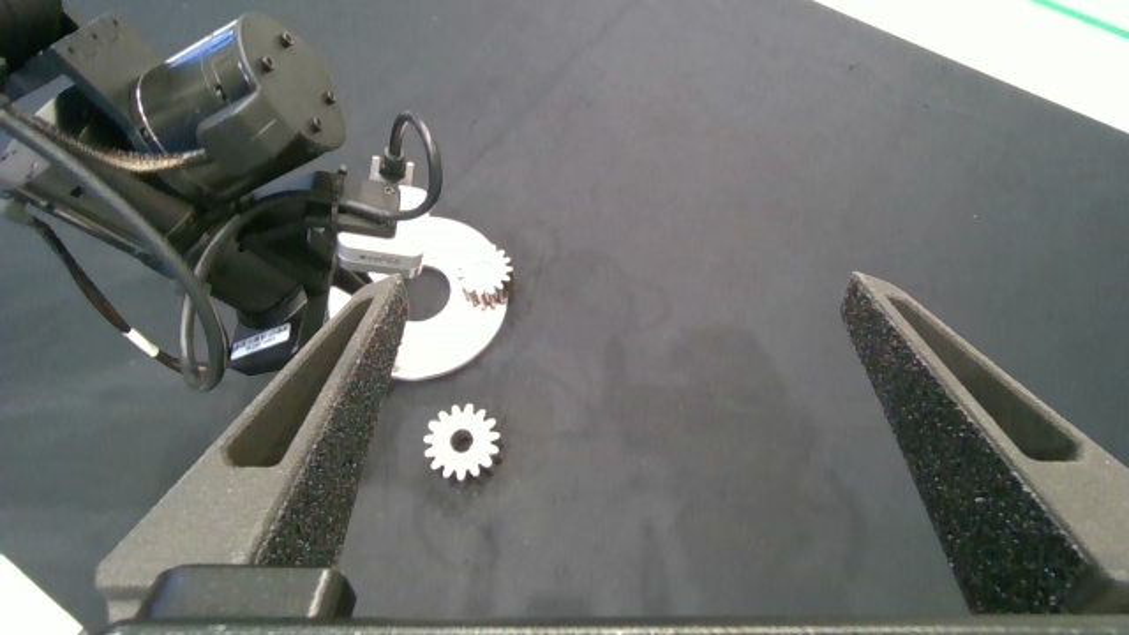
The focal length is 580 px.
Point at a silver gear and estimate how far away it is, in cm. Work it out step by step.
Location: (464, 448)
Edge pixels: (425, 455), (496, 432)
Apparent size = sqrt((496 - 425)^2 + (455 - 432)^2) = 75 px
Physical size ≈ 5.2 cm
Depth = focal length * physical size / apparent size = 580 * 5.2 / 75 = 40.2 cm
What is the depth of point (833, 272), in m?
0.475
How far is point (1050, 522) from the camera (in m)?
0.069
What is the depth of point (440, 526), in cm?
38.9
